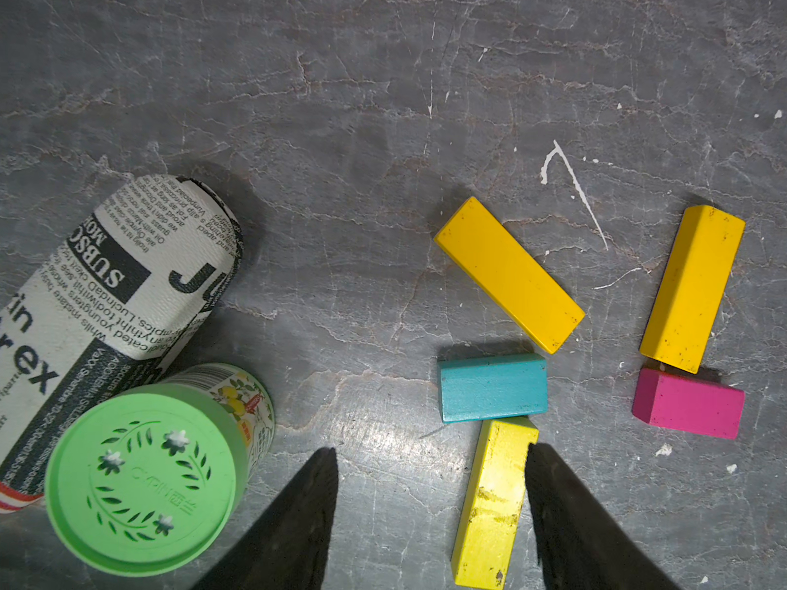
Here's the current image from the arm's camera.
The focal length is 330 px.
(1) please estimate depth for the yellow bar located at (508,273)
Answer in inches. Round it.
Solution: 7 inches
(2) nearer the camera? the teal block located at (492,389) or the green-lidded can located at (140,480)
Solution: the green-lidded can
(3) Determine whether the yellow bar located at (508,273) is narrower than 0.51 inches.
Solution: no
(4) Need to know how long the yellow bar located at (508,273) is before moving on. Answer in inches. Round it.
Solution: 4 inches
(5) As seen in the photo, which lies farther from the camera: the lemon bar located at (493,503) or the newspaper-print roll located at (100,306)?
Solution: the lemon bar
